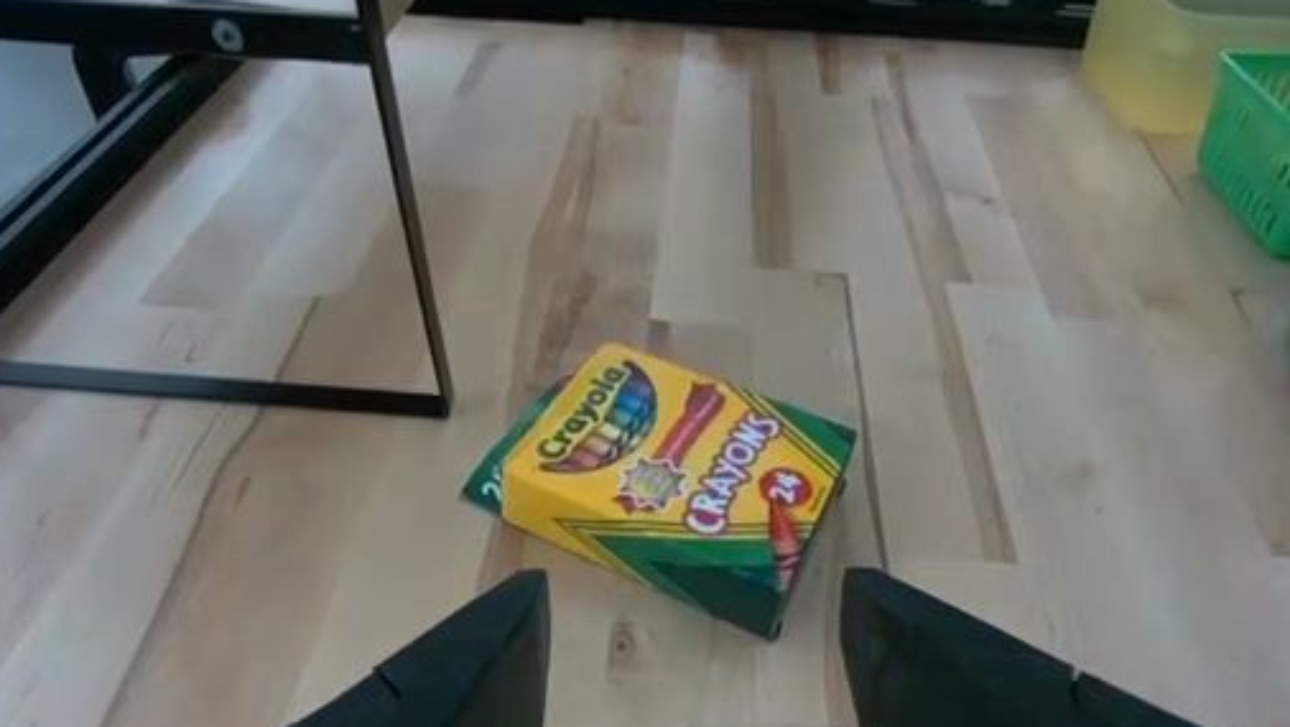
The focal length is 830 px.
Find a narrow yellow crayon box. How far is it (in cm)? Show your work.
Position in the image: (671, 475)
Edge pixels: (538, 417), (812, 535)
Apparent size = √((812 − 538)² + (535 − 417)²) = 298 px
Real size ≈ 9.6 cm
Depth = focal length × real size / apparent size = 830 × 9.6 / 298 = 26.7 cm
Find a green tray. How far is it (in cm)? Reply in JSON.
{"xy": [1283, 179], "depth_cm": 37.7}
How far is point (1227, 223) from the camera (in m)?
0.413
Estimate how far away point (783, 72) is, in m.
0.517
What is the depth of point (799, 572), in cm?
25.3
